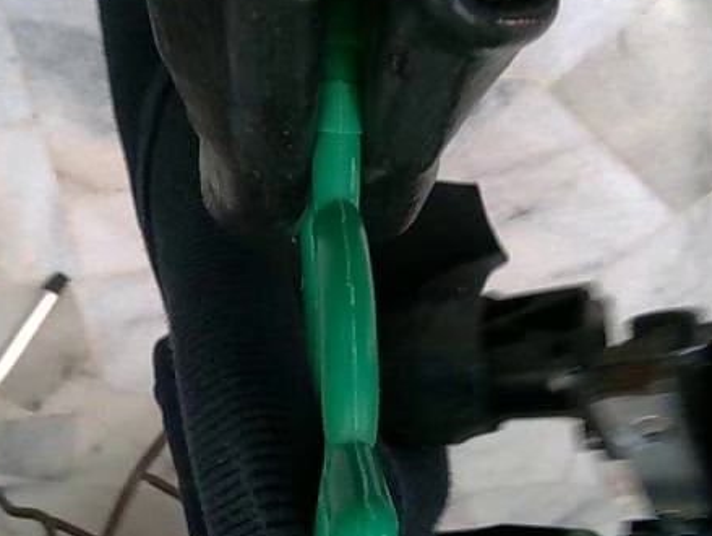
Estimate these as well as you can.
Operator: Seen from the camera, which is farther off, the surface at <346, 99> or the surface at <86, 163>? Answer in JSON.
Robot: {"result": "surface at <86, 163>"}
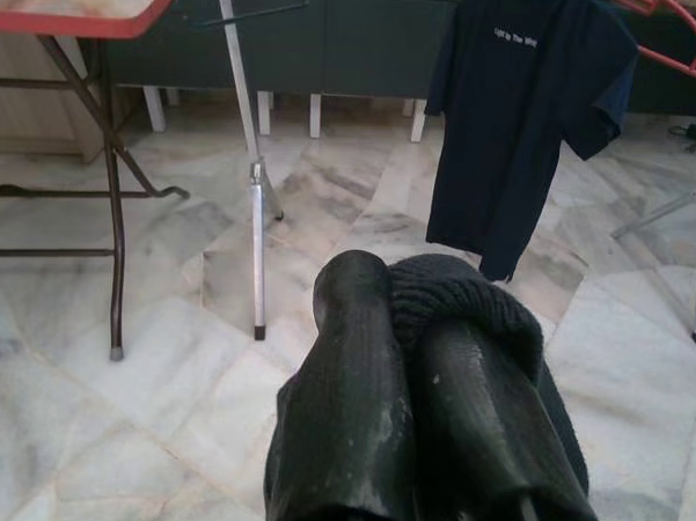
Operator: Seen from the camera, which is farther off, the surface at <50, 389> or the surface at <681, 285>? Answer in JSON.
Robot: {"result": "surface at <681, 285>"}
